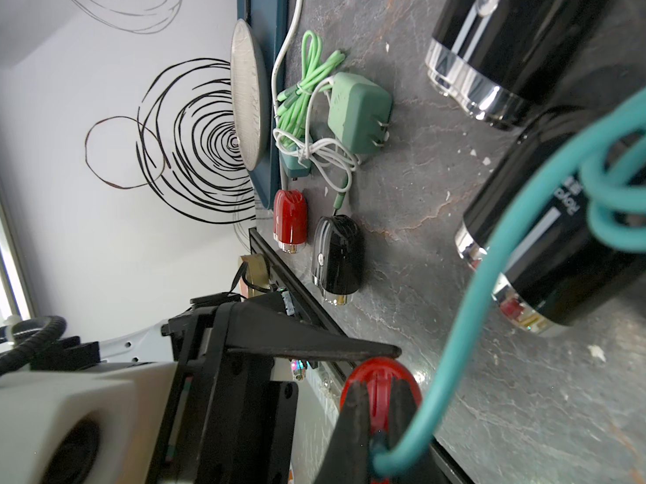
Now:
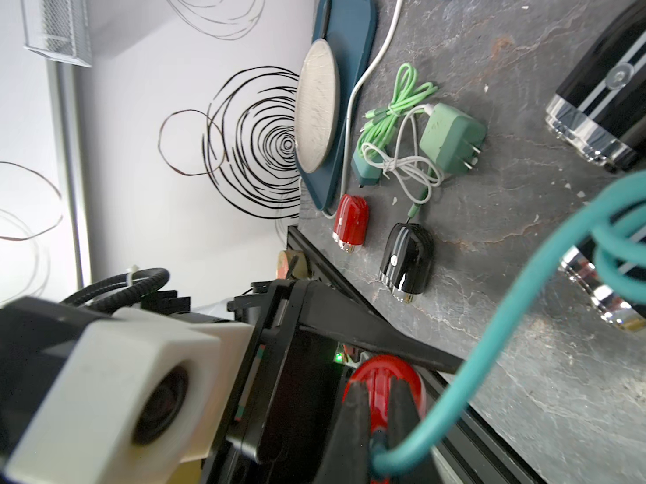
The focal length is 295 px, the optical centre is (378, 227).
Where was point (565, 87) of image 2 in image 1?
[439, 27]
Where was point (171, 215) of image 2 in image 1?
[113, 233]
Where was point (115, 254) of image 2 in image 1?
[54, 283]
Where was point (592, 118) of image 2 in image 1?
[467, 60]
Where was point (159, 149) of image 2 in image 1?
[87, 164]
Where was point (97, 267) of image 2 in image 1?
[36, 299]
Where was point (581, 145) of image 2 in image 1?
[463, 101]
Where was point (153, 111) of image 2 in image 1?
[72, 123]
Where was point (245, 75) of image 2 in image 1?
[174, 71]
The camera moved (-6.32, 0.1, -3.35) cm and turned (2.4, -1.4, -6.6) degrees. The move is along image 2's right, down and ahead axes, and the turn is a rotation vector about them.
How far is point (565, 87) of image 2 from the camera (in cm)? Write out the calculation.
Same point in image 1: (439, 27)
Lens distortion: small, but non-square pixels can throw off triangulation
Depth: about 15.7 cm
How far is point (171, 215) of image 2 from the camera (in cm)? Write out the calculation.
Same point in image 1: (113, 233)
Lens distortion: small
Corrected for the turn = (113, 233) rotated by (-2.4, 1.4, 6.6) degrees = (126, 216)
Shift in x = 126 - 171 = -45 px
Pixels from centre = 126 - 378 = -252 px
Depth = (focal length * move right - pixels from centre * move ahead) / shift = (295 * (-6.32) - (-252) * (-3.35)) / (-45) = (-1864.4 - 844.2) / (-45) = -2708.6 / (-45) = 60.2 cm
